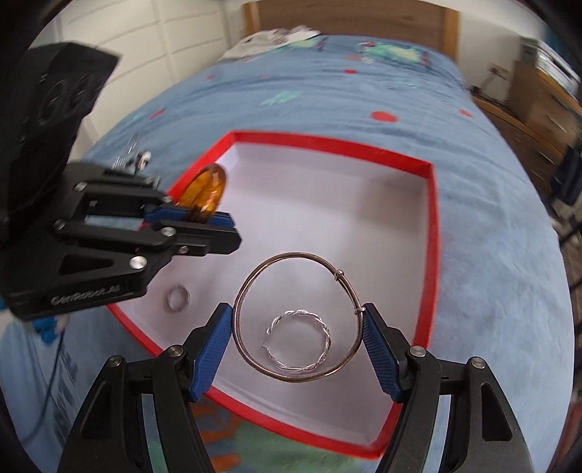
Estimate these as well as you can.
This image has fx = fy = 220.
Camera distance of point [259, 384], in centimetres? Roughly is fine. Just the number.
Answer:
12
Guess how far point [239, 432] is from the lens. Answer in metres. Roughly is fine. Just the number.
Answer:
0.10
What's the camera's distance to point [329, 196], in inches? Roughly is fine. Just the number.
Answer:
8
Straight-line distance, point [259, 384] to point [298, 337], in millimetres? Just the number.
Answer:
40
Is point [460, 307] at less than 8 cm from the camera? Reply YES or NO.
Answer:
NO
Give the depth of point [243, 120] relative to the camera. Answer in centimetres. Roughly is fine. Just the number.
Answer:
31
